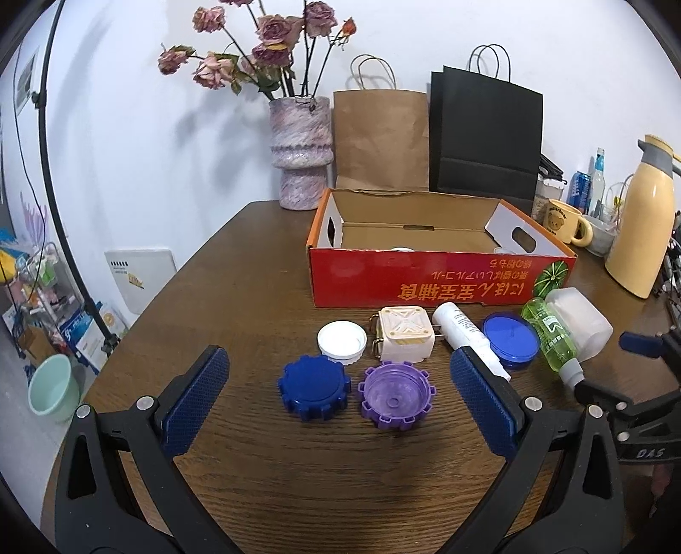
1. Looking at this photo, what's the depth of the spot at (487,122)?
around 40.8cm
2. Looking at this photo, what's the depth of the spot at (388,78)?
around 46.9cm
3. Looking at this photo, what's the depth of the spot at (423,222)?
around 44.8cm
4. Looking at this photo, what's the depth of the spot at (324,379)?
around 17.7cm
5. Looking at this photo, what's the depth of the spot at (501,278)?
around 24.5cm
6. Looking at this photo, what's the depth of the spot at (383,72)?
around 46.2cm
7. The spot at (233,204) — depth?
around 65.2cm
